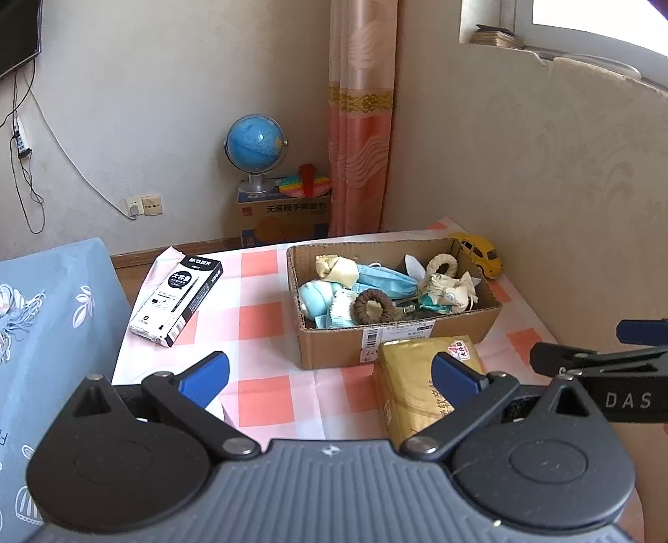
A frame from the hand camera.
1. Check if the surface at (547, 228) is closer to camera than the surface at (123, 206). Reply YES or NO.
YES
2. When you look at this photo, can you tell me which of the two, the surface at (491, 198) or the surface at (338, 58), is positioned farther away from the camera that took it?
The surface at (338, 58)
3. How much distance separates the camera from the surface at (150, 342)?
About 35.0 cm
4. At what distance from the camera does the surface at (170, 109) appear?
About 96.3 cm
5. The surface at (338, 58) from the surface at (547, 228), distance?
About 71.5 cm
6. Please report the distance between the lens and the surface at (94, 189).
About 105.0 cm
